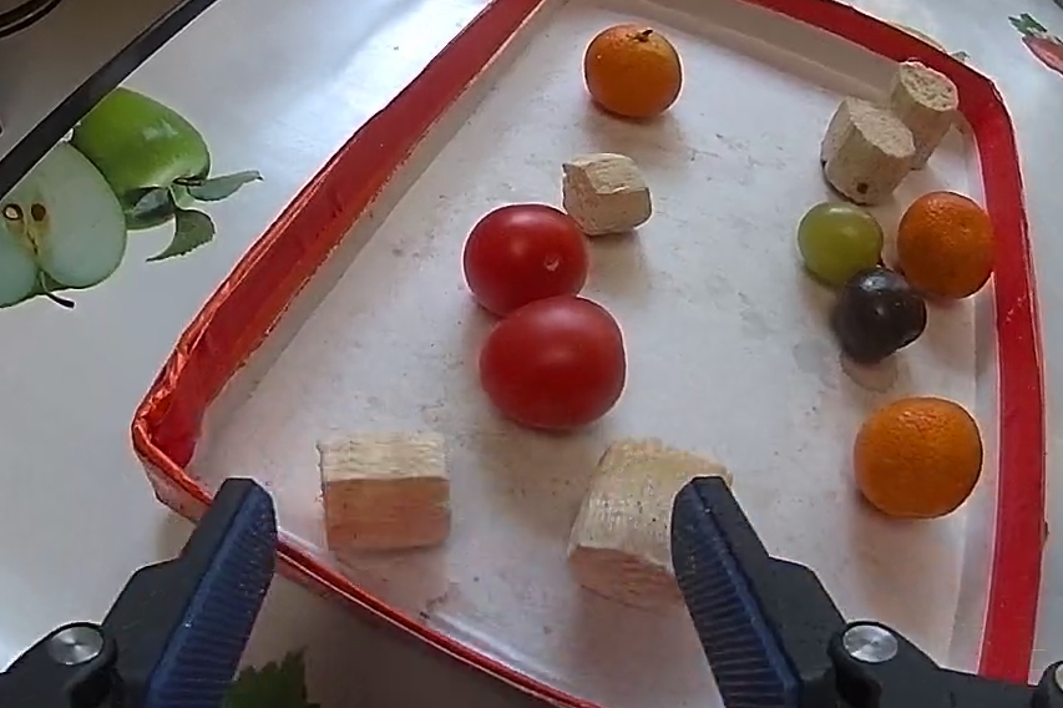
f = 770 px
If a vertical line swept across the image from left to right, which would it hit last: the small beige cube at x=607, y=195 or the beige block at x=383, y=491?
the small beige cube
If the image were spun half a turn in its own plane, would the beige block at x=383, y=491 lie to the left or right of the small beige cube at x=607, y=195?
right
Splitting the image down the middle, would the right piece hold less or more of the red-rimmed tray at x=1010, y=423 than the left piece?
more
